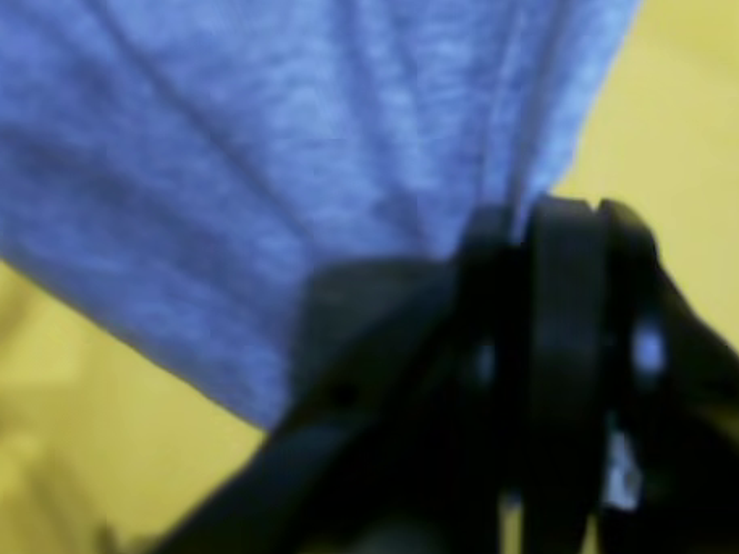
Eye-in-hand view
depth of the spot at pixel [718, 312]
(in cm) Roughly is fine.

24

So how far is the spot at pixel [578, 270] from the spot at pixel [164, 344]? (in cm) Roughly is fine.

14

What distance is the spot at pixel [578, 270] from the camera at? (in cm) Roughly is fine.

10

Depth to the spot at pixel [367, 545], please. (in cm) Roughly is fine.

9

